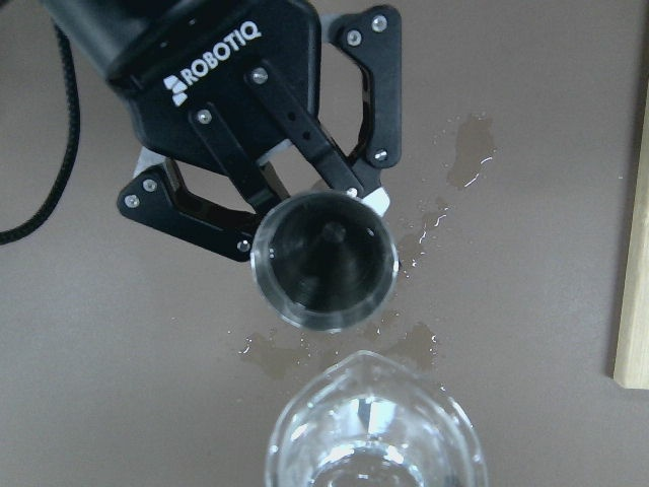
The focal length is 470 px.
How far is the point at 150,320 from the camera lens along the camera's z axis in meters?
0.43

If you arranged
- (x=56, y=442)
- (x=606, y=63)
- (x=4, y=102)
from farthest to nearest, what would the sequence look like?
(x=56, y=442), (x=4, y=102), (x=606, y=63)

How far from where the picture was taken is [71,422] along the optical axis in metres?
0.46

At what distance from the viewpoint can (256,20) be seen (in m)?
0.17

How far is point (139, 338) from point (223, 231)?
0.956 ft

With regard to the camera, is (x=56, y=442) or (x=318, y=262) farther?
(x=56, y=442)

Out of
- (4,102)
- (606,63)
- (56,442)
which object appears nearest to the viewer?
(606,63)

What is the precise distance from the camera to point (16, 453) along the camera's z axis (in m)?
0.47

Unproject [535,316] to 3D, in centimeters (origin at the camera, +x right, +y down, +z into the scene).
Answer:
(18.2, 6.4, 40.6)

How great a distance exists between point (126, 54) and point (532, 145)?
0.33m

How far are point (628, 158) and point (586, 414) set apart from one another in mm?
225

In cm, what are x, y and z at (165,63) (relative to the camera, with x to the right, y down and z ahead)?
(-5.7, -6.4, 16.8)

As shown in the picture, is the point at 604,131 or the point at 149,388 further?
the point at 149,388

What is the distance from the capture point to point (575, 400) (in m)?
0.41

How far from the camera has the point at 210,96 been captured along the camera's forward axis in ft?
0.57

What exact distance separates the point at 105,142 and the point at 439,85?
0.952 ft

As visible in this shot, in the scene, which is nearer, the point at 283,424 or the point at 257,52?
the point at 257,52

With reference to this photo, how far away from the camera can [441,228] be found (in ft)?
1.32

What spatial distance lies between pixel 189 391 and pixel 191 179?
0.20 m

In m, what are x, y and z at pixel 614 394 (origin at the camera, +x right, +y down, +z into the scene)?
(0.254, 0.134, 0.411)

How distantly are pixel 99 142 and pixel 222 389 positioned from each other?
249 mm

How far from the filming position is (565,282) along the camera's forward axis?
40.0 cm

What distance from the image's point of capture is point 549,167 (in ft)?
1.27
